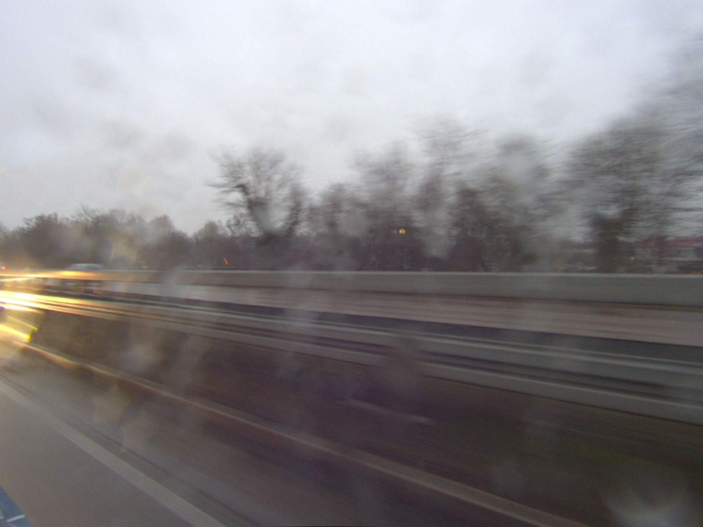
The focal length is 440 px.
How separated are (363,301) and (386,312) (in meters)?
0.24

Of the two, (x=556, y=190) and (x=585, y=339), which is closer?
(x=585, y=339)

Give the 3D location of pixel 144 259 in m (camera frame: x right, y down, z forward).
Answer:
(-30.65, -0.63, 63.34)

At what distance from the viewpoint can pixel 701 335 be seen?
9.44 ft

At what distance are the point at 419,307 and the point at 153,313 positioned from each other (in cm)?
431

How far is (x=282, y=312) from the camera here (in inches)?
476

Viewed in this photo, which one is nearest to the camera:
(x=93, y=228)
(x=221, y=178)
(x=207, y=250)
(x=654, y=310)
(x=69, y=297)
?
(x=654, y=310)

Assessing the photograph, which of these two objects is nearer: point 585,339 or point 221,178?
point 585,339

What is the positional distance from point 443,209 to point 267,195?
14.5m

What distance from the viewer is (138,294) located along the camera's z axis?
24.8 ft

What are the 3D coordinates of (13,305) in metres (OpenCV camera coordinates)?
(-10.13, 1.23, 12.61)

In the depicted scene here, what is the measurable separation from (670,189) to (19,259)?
8982 cm

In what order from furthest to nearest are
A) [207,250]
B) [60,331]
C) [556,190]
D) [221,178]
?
[207,250] > [221,178] > [556,190] > [60,331]

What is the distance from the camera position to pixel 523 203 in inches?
865

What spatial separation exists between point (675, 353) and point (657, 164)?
2113 cm

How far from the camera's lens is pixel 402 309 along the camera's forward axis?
3.98 metres

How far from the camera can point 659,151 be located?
22504 mm

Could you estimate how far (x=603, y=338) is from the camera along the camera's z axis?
3470mm

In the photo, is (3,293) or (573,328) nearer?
(573,328)

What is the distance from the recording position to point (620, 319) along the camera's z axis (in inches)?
122

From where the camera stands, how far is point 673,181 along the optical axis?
74.9 ft

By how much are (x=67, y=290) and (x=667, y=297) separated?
39.6 ft

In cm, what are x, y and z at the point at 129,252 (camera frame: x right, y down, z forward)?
(-3261, -158, 6266)
